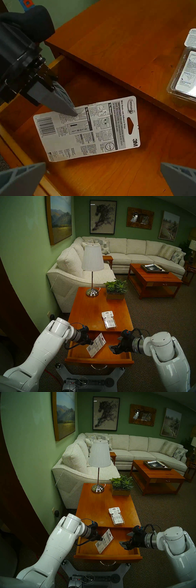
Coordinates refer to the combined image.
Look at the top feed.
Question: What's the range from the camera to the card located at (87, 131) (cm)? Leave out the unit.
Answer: 29.3

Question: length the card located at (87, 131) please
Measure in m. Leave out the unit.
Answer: 0.171

